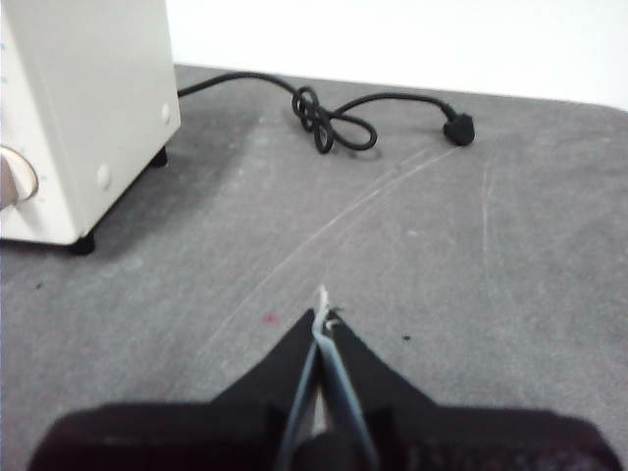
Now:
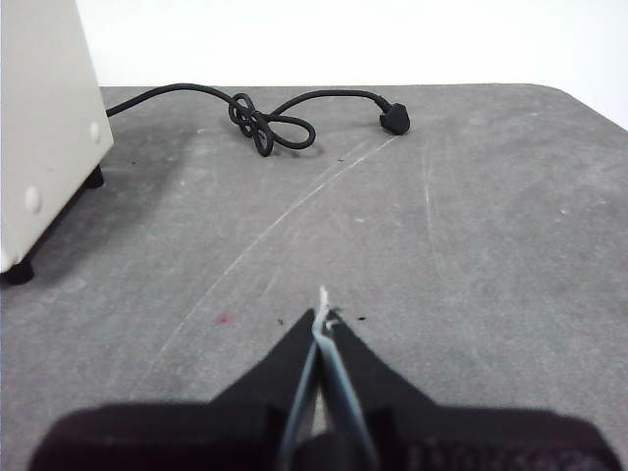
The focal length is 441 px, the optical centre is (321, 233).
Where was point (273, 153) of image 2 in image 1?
[331, 151]
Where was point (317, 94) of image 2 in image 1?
[382, 96]
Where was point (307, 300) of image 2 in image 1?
[353, 311]
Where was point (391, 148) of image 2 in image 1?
[451, 159]
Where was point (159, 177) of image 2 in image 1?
[219, 163]
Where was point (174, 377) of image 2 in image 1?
[218, 370]
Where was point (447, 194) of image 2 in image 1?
[507, 217]
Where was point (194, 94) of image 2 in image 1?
[261, 83]
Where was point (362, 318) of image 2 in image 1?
[407, 337]
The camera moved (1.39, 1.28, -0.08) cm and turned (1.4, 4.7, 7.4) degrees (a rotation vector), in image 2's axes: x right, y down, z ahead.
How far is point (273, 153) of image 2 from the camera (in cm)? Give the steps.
Same point in image 1: (331, 151)
Lens distortion: small
With the camera's turn undone = (331, 151) rotated by (-1.4, -4.7, -7.4) degrees = (285, 164)
Disparity in x = 285 - 273 = 12 px
Pixels from centre = 285 - 321 = -36 px
Depth = (focal length * move right - pixels from centre * move ahead) / disparity = (441 * 1.39 - (-36) * (-0.08)) / 12 = (612.99 - 2.88) / 12 = 610.11 / 12 = 50.8 cm
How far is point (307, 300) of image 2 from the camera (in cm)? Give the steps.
Same point in image 1: (353, 311)
Lens distortion: small
With the camera's turn undone = (353, 311) rotated by (-1.4, -4.7, -7.4) degrees = (327, 319)
Disparity in x = 327 - 307 = 20 px
Pixels from centre = 327 - 321 = 6 px
Depth = (focal length * move right - pixels from centre * move ahead) / disparity = (441 * 1.39 - 6 * (-0.08)) / 20 = (612.99 - (-0.48)) / 20 = 613.47 / 20 = 30.7 cm
